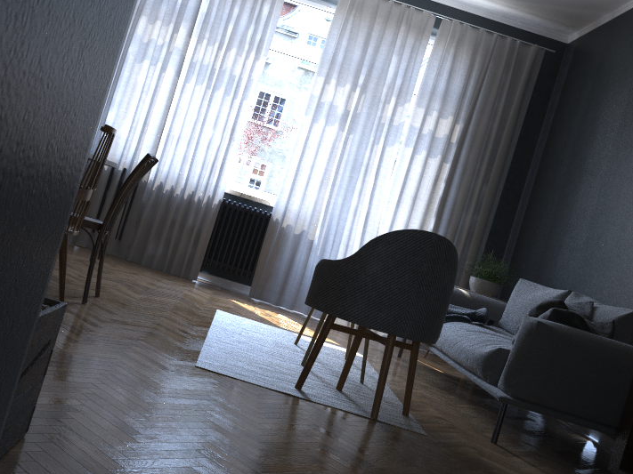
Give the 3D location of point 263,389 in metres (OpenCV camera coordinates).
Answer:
(-0.21, 0.62, 3.22)

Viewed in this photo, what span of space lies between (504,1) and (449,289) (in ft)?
13.1

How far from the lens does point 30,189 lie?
3.30ft

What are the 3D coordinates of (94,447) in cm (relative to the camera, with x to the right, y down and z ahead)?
(-54, 51, 192)

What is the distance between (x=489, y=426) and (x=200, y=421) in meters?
2.02

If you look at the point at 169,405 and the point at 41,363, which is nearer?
the point at 41,363

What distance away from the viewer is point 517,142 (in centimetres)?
701

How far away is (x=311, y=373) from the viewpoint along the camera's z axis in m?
3.92

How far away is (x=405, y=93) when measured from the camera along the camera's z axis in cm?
671

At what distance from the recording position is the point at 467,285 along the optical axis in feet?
22.3

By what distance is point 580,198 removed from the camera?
18.9 ft

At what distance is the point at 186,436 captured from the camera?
7.40ft

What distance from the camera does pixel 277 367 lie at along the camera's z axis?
12.4ft

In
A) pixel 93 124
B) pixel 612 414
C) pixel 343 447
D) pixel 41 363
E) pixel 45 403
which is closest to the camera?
pixel 93 124

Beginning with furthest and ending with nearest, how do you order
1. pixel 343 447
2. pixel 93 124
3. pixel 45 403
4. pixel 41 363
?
1. pixel 343 447
2. pixel 45 403
3. pixel 41 363
4. pixel 93 124

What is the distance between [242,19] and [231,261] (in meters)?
2.08

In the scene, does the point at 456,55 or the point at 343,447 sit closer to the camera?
the point at 343,447

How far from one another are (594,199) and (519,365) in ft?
7.67

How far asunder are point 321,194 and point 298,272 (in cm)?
69

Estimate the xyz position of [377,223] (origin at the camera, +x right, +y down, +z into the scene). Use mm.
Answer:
(512, -115, 6726)

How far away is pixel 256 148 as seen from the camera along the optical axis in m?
6.95

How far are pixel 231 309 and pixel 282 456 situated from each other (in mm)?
3152

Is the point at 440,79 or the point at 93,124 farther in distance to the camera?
the point at 440,79
